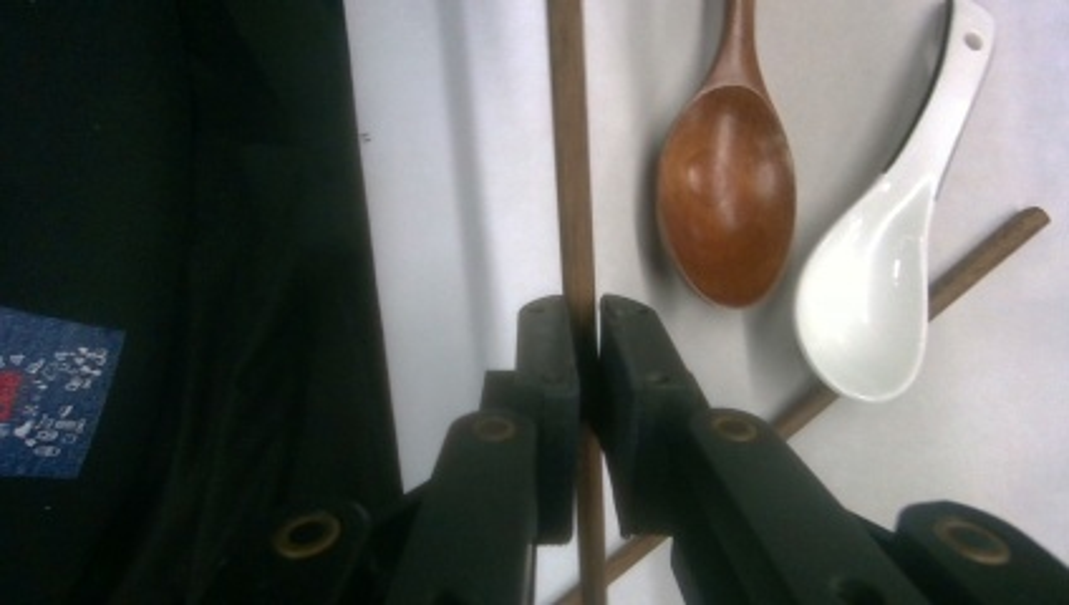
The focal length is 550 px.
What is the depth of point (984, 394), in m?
0.18
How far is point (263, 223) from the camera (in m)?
0.20
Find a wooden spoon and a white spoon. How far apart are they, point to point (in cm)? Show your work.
Wooden spoon: pixel (724, 190), depth ≈ 15.0 cm
White spoon: pixel (876, 291), depth ≈ 15.9 cm
Gap across the image ≈ 5.5 cm
Depth gap = 15.9 - 15.0 = 0.9 cm
Straight-line distance = √(gap across the image² + depth gap²) = √(5.5² + 0.9²) = 5.6 cm
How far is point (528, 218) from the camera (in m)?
0.17
